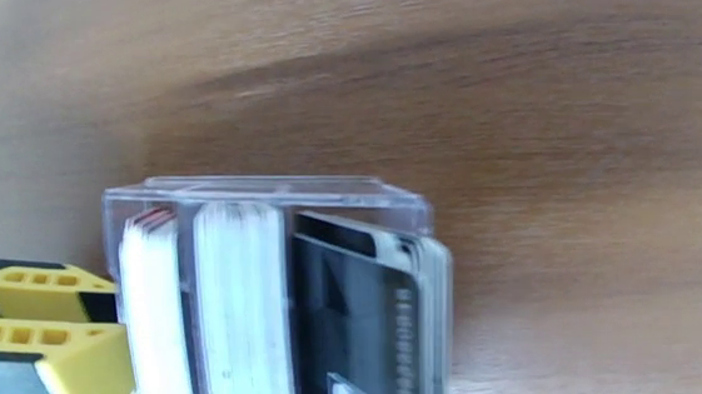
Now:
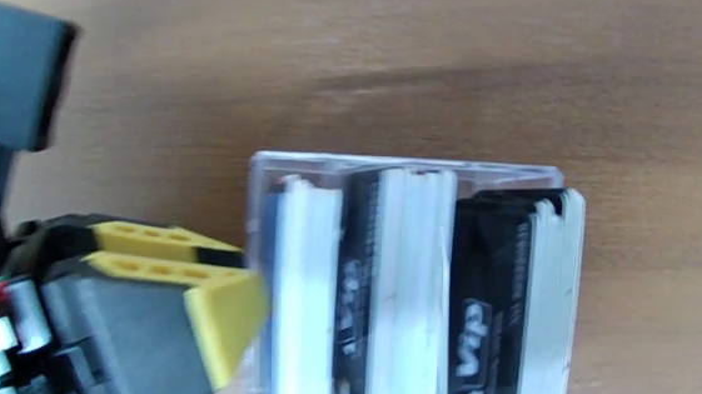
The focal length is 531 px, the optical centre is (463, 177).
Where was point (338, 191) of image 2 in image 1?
[173, 238]
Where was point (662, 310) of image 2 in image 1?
[632, 345]
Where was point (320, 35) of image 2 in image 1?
[197, 31]
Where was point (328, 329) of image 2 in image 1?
out of view
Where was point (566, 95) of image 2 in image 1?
[491, 75]
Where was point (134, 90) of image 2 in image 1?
[34, 115]
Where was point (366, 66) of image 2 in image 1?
[245, 63]
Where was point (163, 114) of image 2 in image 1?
[59, 138]
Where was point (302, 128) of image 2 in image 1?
[183, 143]
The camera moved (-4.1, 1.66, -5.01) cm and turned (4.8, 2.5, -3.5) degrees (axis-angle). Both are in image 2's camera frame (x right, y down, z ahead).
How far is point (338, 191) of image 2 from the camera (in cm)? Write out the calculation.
Match in image 1: (173, 238)
Lens distortion: too large to triangulate
Estimated depth ≈ 17.0 cm
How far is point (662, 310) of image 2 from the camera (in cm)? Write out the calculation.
Match in image 1: (632, 345)
Lens distortion: too large to triangulate
Estimated depth ≈ 21.7 cm
